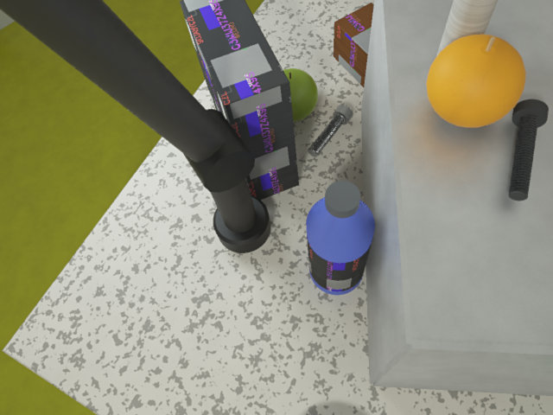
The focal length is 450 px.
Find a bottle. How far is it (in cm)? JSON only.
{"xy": [339, 239], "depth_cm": 40.5}
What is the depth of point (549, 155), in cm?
32.4
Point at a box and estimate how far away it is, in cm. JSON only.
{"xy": [246, 88], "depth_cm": 42.8}
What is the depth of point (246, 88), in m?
0.428
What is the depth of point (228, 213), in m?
0.495
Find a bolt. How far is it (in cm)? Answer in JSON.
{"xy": [524, 145], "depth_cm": 31.1}
